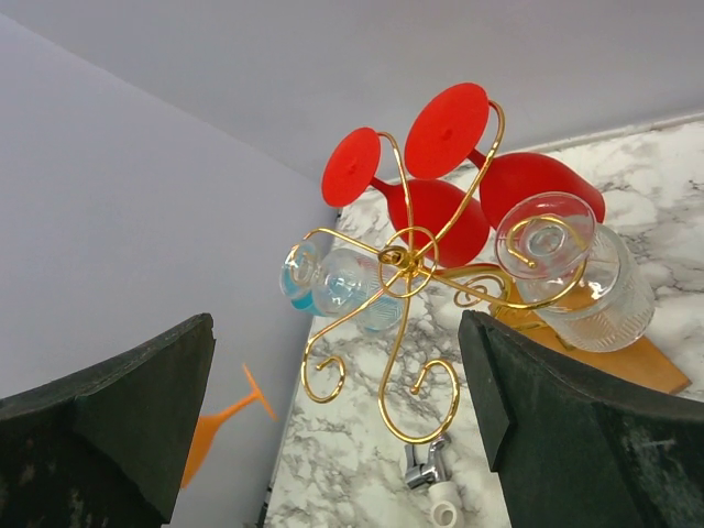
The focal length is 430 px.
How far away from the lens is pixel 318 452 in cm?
78.9

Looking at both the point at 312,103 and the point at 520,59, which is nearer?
the point at 520,59

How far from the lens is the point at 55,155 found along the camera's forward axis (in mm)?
675

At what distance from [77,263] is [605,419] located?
79.7cm

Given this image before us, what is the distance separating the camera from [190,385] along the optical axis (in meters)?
0.128

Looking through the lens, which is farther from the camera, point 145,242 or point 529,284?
point 145,242

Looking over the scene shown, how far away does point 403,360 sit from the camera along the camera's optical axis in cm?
71.3

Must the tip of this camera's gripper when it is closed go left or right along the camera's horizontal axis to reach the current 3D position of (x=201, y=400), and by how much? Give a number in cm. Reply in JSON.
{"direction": "left", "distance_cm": 4.3}

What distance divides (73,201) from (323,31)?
1.579 ft

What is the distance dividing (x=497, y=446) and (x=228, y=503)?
902 millimetres

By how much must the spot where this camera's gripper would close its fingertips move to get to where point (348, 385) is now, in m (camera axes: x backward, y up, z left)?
(-0.639, -0.197, 0.007)

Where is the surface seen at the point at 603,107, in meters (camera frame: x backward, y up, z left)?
(-0.557, 0.209, -0.324)

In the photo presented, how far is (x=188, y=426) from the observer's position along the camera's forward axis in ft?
0.415

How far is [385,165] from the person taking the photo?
0.860m

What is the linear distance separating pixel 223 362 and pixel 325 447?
25.8cm

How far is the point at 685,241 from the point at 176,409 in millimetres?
553

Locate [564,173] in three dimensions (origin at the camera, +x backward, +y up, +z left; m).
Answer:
(-0.347, 0.076, -0.170)

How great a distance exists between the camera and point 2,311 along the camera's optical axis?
0.630 meters

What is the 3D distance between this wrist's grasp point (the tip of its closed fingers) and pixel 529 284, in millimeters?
136

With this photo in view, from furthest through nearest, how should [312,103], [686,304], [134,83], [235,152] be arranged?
[235,152] → [134,83] → [312,103] → [686,304]

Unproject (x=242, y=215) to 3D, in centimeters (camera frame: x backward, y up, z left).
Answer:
(-88.6, 10.7, 23.2)

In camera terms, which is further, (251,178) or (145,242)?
(251,178)

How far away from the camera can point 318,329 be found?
2.992ft

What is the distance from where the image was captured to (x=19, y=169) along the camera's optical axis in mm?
646

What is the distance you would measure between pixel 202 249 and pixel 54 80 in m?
0.355

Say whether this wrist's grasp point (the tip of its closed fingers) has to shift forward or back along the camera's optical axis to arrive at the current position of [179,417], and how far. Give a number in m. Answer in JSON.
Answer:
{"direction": "back", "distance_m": 0.029}

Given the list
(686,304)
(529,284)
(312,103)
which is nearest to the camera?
(529,284)
